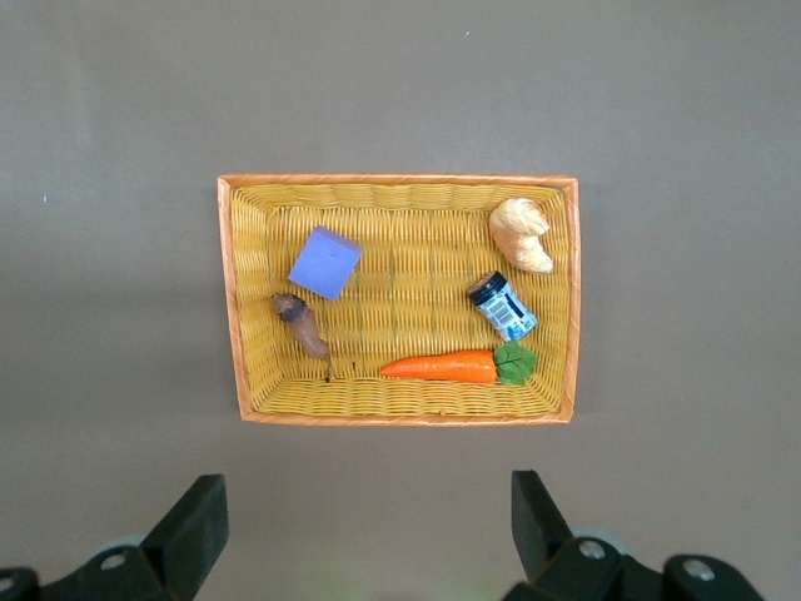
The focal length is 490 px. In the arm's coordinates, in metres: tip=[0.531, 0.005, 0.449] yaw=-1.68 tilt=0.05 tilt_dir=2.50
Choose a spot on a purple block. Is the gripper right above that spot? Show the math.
Purple block: pixel (329, 257)
Going straight down, the gripper lands at: (400, 292)
Gap right in the image ≈ -0.076 m
Gap up in the image ≈ 0.049 m
Image right, in the arm's axes = (cos(yaw), sin(yaw)) = (cos(-1.68), sin(-1.68)) = (-0.109, -0.994)
Image up, in the arm's axes = (-sin(yaw), cos(yaw)) = (0.994, -0.109)
Move = gap right × image right + gap up × image up = -0.076 × (-0.109, -0.994) + 0.049 × (0.994, -0.109) = (0.057, 0.070) m
Goal = tip + move = (0.531, 0.005) + (0.057, 0.070) = (0.588, 0.075) m
Distance to move = √(0.057² + 0.070²) = 0.090 m
Lined up (within 0.02 m)? 0.090 ≥ 0.02, so no
